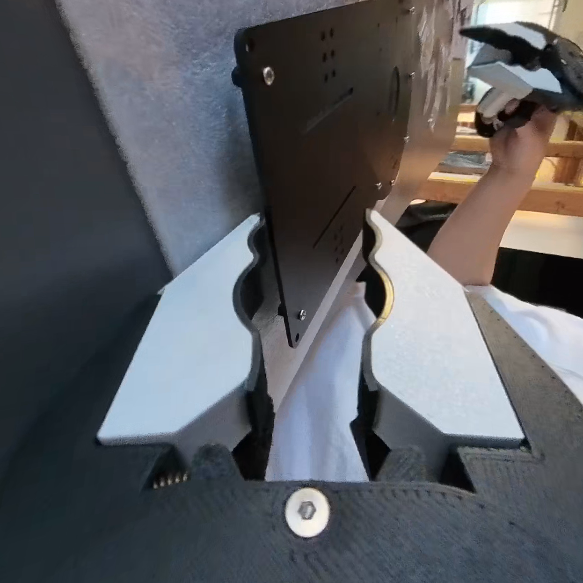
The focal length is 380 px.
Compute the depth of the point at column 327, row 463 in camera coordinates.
Approx. 10.1 in
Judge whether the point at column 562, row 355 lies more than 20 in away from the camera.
Nope
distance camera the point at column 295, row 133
Approx. 6.0 in
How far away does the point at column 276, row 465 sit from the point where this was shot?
Approx. 10.0 in
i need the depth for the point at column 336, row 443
Approx. 10.3 in
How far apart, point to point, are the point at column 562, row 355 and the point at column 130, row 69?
Approx. 14.0 in
